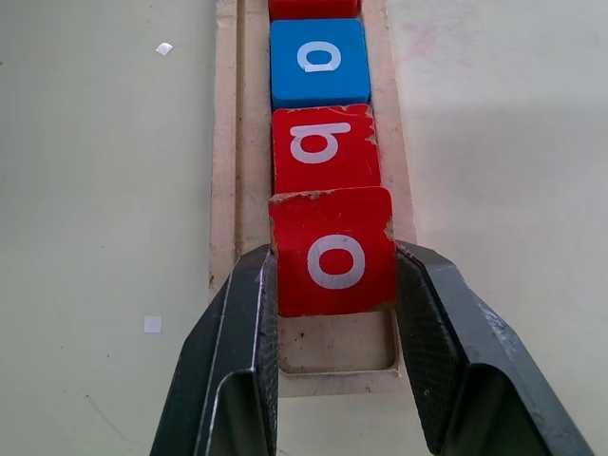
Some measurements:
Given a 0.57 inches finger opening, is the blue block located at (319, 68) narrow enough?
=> no
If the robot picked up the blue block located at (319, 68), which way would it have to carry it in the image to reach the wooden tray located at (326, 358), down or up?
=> down
